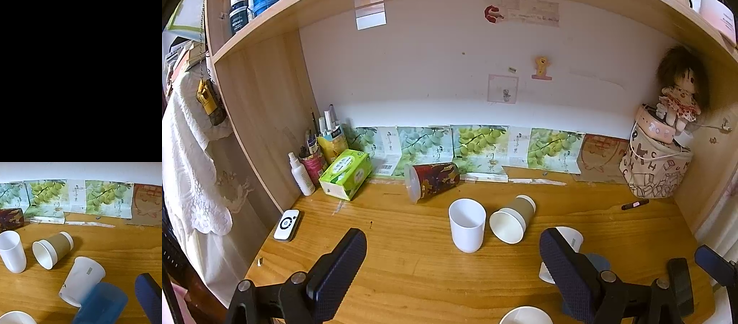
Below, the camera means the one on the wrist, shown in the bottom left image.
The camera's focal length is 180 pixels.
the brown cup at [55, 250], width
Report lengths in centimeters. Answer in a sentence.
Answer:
I'd say 5.8 cm.
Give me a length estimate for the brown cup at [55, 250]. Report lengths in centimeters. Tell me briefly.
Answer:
Looks like 9.8 cm.
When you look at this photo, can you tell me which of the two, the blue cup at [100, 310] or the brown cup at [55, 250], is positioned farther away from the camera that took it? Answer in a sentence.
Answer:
It's the brown cup.
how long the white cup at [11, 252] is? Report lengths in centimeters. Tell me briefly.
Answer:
around 10.4 cm
